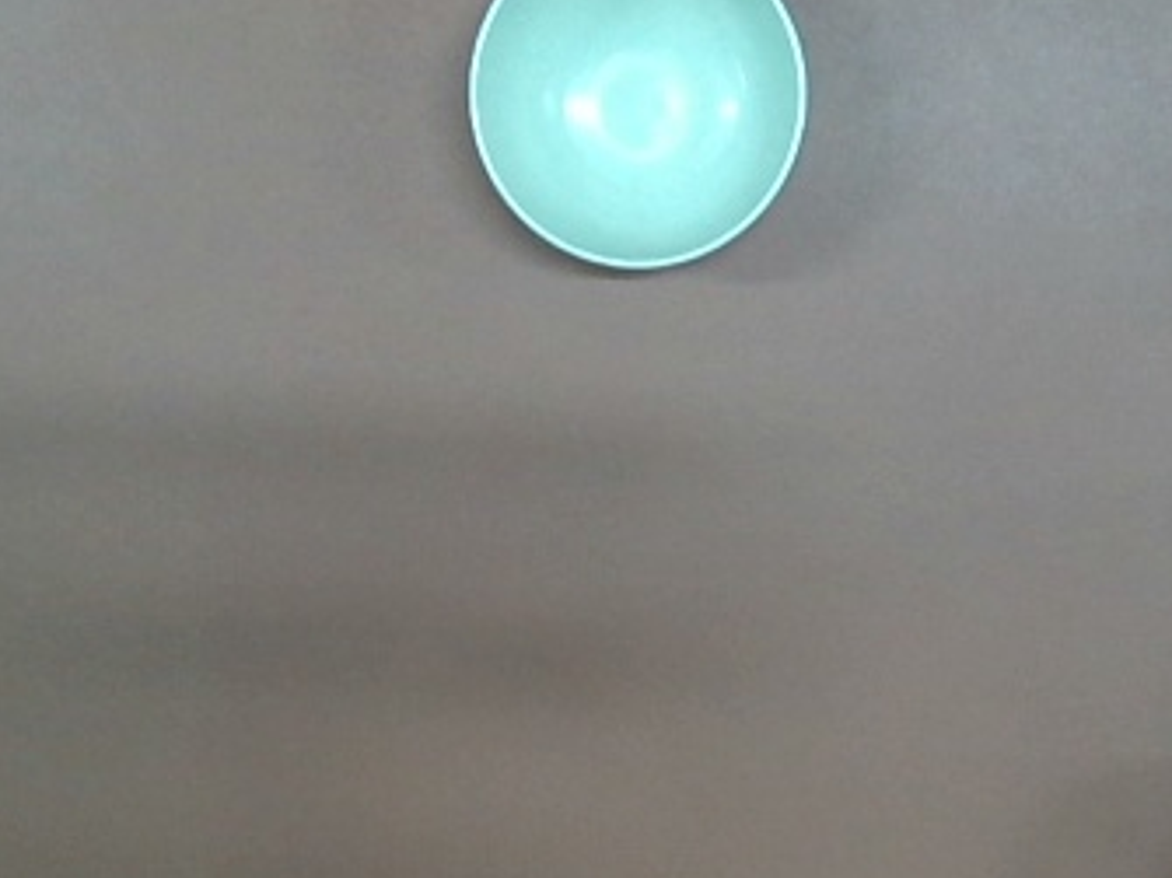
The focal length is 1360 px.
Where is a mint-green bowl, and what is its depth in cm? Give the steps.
Location: (641, 82)
Endpoints: (470, 92), (806, 92)
Span in the image = 806 - 470 = 336 px
Real span ≈ 13.9 cm
Depth = focal length × real span / span in the image = 1360 × 13.9 / 336 = 56.3 cm
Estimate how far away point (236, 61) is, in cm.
59.6
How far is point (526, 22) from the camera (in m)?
0.559
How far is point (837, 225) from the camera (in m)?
0.603
